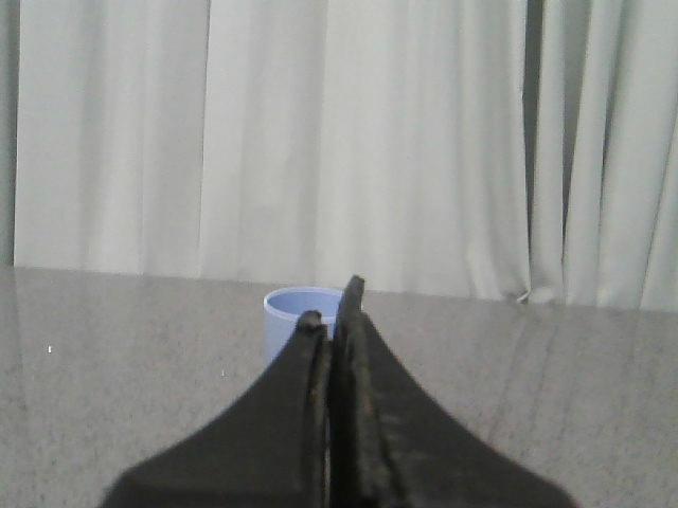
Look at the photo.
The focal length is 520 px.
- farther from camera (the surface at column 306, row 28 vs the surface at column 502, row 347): surface at column 306, row 28
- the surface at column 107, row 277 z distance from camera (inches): 31.7
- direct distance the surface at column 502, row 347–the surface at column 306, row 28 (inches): 20.3
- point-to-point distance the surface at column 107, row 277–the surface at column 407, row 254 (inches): 18.3
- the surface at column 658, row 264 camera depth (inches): 32.1
